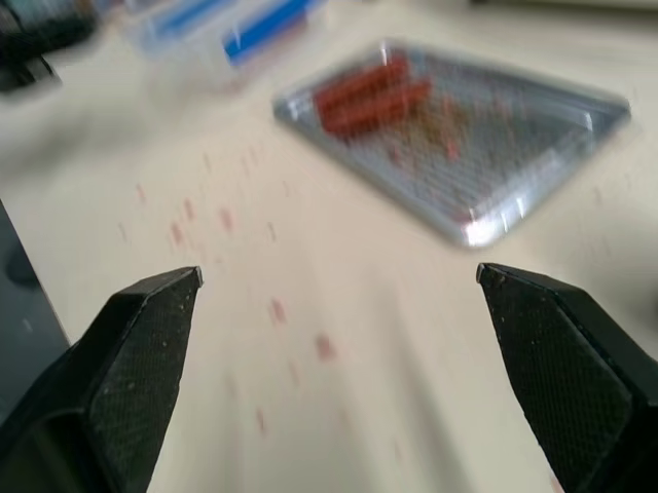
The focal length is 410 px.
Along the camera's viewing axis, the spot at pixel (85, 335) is 66 mm out.
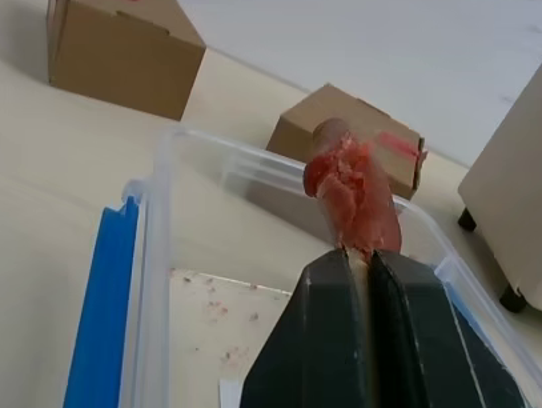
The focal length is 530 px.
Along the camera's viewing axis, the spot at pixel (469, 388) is 58 mm out.
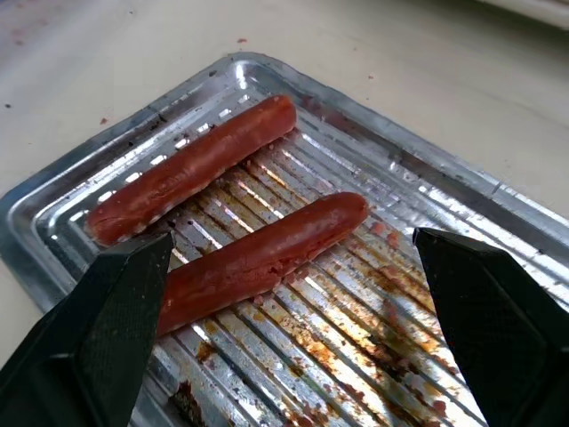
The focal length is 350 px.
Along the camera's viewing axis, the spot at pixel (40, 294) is 117 mm out.
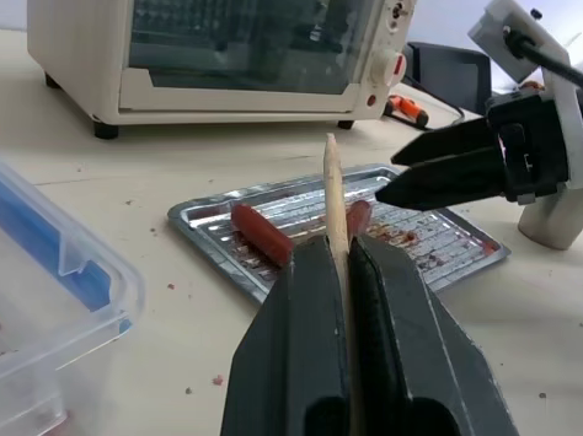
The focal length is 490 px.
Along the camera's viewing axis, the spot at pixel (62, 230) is 174 mm out.
